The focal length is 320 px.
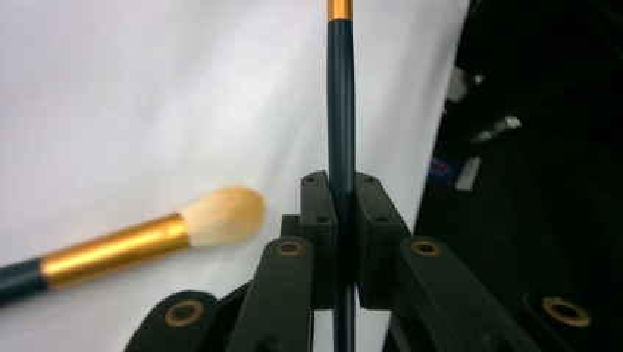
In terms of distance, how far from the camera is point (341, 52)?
0.287 feet

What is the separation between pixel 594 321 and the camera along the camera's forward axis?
52mm

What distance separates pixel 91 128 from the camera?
13.4 cm

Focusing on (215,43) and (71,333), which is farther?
(215,43)

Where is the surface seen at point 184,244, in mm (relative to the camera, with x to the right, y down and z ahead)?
(-52, 28, 130)

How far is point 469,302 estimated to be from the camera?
5.3 cm

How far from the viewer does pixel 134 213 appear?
132 millimetres

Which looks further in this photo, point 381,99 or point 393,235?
point 381,99

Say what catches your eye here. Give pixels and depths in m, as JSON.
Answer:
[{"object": "dark-handled makeup brush", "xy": [340, 132], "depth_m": 0.090}]

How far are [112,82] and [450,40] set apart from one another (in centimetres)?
27.5

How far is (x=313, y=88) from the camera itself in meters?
0.198

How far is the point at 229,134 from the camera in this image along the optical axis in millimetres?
163

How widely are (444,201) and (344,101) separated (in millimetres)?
203

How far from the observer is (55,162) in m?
0.125

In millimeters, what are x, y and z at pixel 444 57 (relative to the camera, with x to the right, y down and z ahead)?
(116, -103, 277)

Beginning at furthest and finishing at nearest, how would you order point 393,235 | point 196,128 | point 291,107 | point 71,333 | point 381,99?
point 381,99 → point 291,107 → point 196,128 → point 71,333 → point 393,235

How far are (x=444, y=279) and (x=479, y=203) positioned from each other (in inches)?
9.16

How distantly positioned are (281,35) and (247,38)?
24 millimetres
